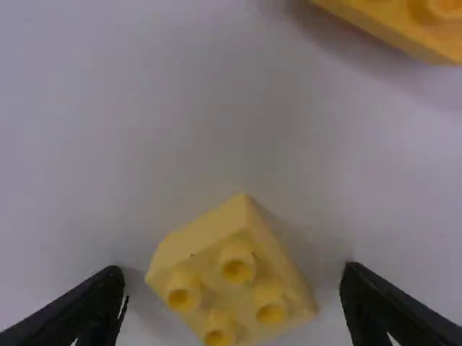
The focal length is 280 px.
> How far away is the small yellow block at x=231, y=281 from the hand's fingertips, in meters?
0.025
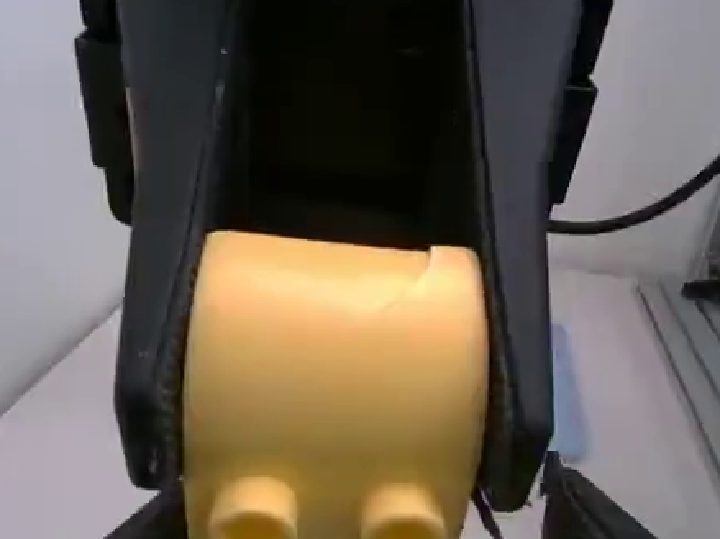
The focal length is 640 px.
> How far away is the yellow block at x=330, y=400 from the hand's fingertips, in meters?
0.037
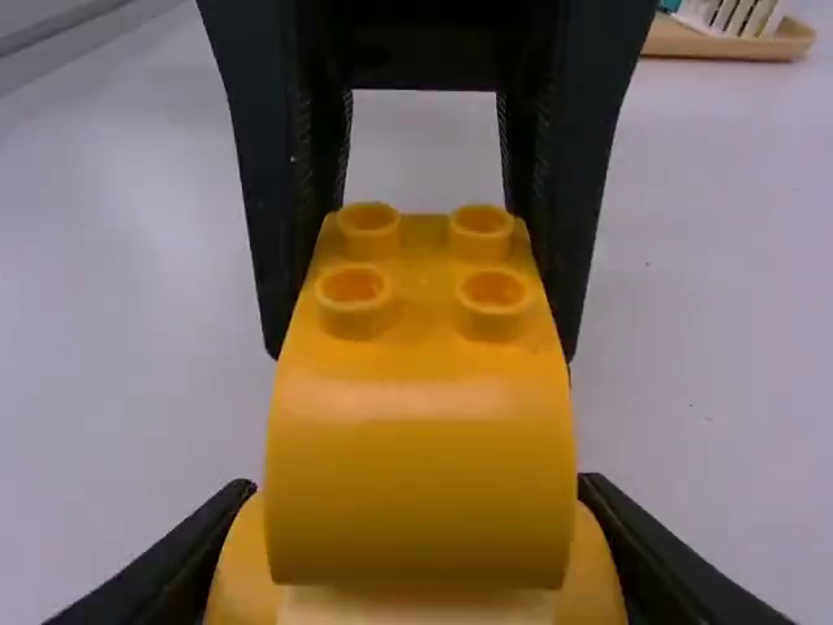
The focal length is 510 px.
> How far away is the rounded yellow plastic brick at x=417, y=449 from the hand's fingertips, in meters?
0.047
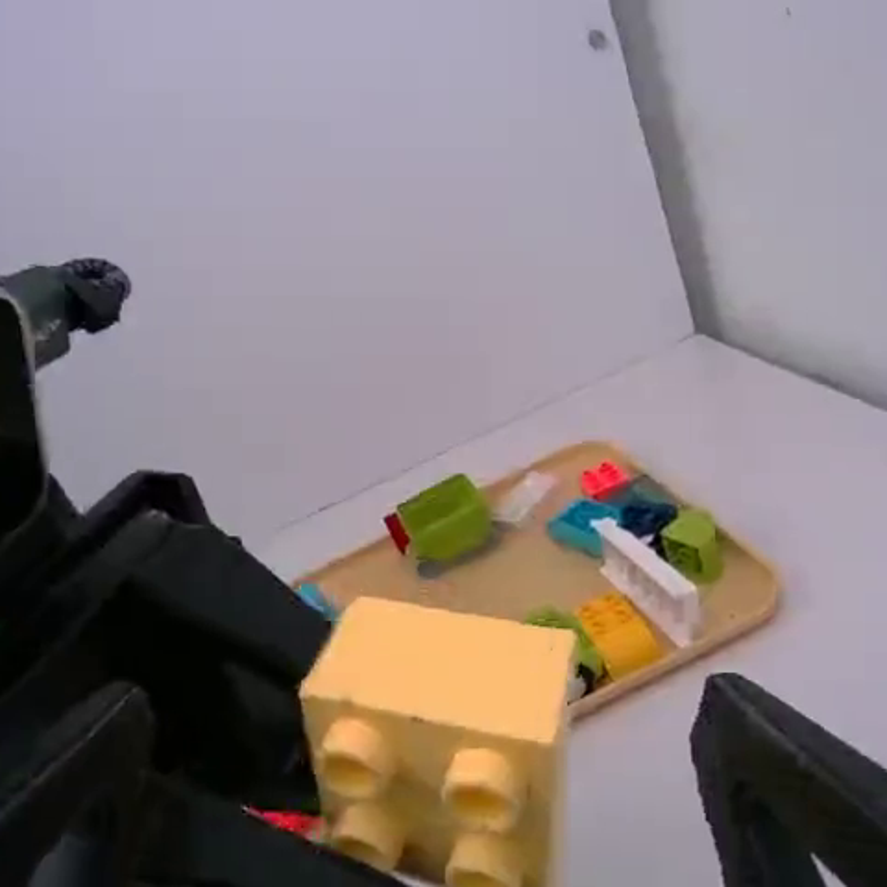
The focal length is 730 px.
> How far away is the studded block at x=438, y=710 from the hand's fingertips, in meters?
0.010
